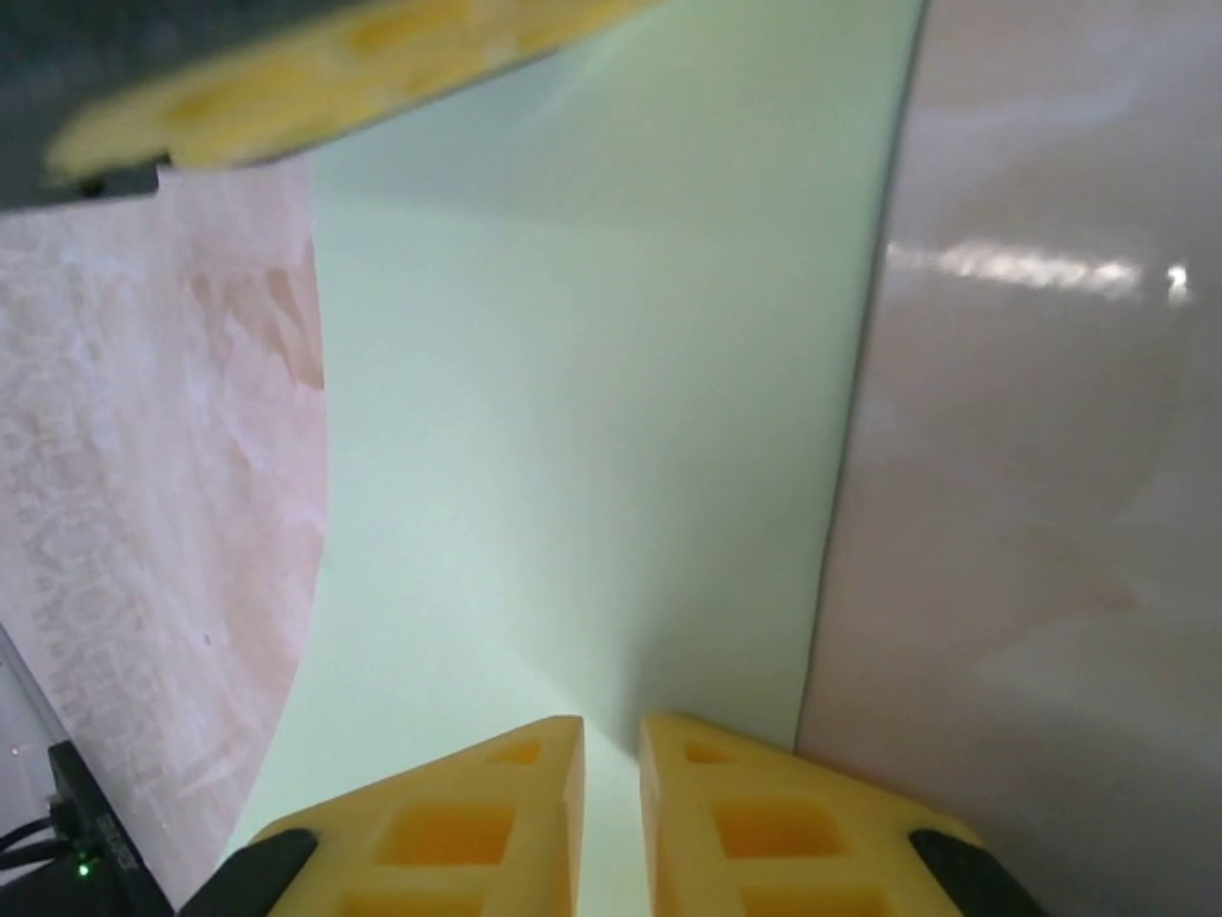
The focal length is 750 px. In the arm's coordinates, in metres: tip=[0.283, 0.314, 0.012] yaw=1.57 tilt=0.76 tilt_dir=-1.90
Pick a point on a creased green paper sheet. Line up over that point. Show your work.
Creased green paper sheet: pixel (596, 258)
Spot straight below the gripper: (628, 742)
Error right in the image ≈ -0.003 m
Error up in the image ≈ 0.059 m
Image right, in the arm's axes = (cos(yaw), sin(yaw)) = (cos(1.57), sin(1.57)) = (0.001, 1.000)
Image up, in the arm's axes = (-sin(yaw), cos(yaw)) = (-1.000, 0.001)
Move = error right · image right + error up · image up = -0.003 · (0.001, 1.000) + 0.059 · (-1.000, 0.001) = (-0.059, -0.003) m
Goal = tip + move = (0.283, 0.314) + (-0.059, -0.003) = (0.224, 0.311) m
Length of the move = √((-0.059)² + (-0.003)²) = 0.059 m
Lined up already (within 0.02 m)? 0.059 ≥ 0.02, so no
